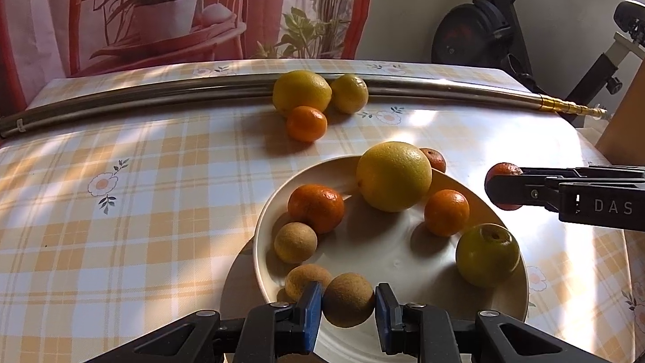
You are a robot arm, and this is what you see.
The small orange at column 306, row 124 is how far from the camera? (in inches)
12.3 in
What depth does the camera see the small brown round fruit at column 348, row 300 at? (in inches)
5.4 in
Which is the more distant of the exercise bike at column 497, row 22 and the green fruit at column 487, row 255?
The exercise bike
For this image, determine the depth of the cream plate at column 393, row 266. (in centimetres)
24.1 cm
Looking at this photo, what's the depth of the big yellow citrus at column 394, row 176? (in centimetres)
24.5 cm
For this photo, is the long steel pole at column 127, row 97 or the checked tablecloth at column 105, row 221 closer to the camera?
The checked tablecloth
